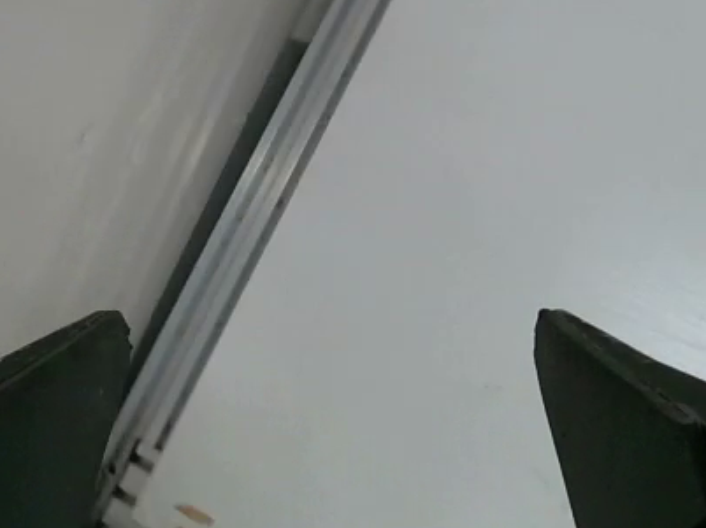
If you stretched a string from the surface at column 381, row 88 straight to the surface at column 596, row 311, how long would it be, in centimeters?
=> Straight line: 23.5 cm.
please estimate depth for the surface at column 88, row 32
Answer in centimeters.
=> 37.2 cm.
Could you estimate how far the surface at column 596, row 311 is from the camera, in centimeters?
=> It's roughly 49.1 cm from the lens.
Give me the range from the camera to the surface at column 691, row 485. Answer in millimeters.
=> Depth: 78 mm.
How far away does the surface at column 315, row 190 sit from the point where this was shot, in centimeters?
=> 54.1 cm.
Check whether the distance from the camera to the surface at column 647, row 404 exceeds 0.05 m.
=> Yep
